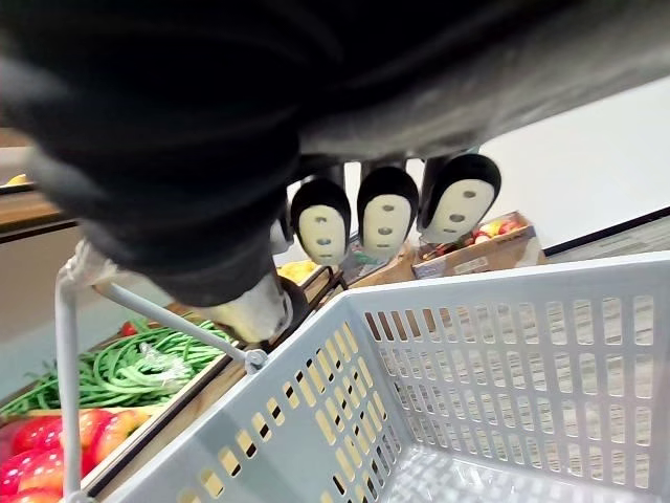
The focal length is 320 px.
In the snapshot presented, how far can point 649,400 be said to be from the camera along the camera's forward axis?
7.88 inches

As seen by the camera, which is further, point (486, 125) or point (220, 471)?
point (220, 471)

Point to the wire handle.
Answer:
[158,313]

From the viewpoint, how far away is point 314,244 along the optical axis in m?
0.107

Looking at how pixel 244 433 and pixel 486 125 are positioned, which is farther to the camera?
pixel 244 433

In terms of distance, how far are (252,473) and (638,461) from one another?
0.274m

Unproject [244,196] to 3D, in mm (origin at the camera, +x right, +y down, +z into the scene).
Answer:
(-16, -13, 62)

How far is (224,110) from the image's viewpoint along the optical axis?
50 mm

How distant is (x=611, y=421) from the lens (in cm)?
22.0

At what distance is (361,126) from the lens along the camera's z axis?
62 mm

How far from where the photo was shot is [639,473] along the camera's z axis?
22.2 centimetres

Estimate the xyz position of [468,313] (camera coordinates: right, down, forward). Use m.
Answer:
(0.111, 0.039, 0.249)

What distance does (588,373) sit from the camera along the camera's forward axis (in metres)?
0.216

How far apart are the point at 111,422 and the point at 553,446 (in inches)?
23.79

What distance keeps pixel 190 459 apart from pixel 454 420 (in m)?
0.237

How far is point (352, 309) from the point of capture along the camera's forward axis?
1.045ft

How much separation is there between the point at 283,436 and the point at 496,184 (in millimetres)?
232
